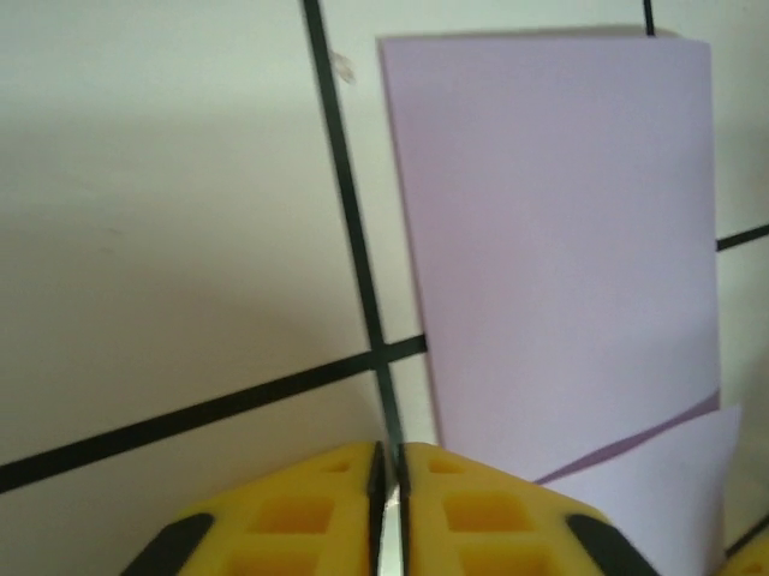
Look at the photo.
find the forward offset of the paper near (554, 155) from the fingertips along the gripper's pointing direction
Measure in mm.
Answer:
Approx. 49 mm.
For a straight-on approach to the paper near (554, 155), what lateral and vertical repositioning does the gripper need first, in mm?
Answer:
Right 40 mm / up 51 mm.
